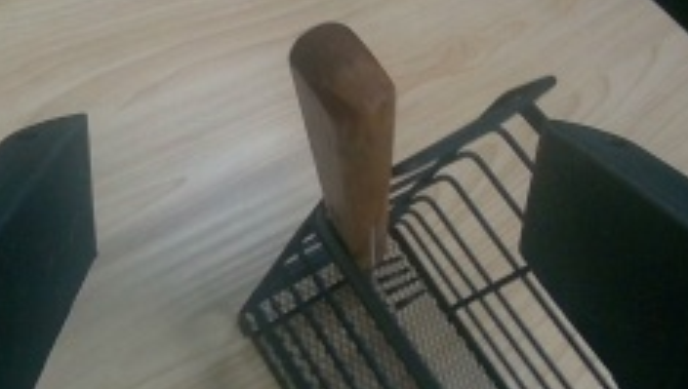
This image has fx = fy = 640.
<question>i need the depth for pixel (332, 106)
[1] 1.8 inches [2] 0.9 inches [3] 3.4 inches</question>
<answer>3</answer>
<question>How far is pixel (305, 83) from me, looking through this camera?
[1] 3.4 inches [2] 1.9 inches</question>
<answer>1</answer>
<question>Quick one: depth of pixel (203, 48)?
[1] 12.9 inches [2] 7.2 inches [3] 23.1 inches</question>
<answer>1</answer>
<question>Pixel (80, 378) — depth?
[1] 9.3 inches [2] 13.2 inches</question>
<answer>1</answer>
